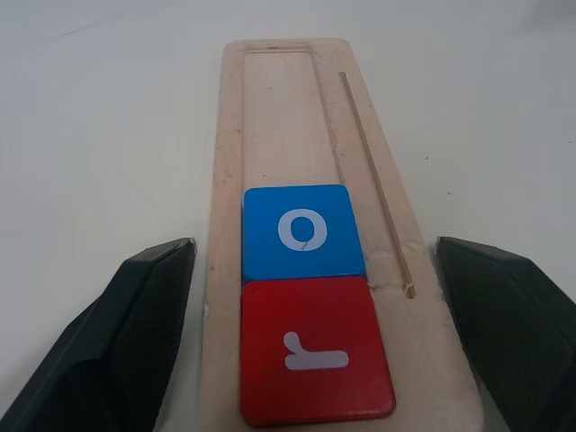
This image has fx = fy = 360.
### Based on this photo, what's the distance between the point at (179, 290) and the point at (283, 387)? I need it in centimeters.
3.5 cm

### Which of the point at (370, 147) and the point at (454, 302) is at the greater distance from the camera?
the point at (370, 147)

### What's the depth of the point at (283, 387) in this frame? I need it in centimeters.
7.3 cm

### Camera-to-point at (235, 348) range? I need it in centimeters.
8.1 cm

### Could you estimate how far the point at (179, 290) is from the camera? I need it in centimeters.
8.9 cm

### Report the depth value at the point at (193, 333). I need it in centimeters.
9.1 cm

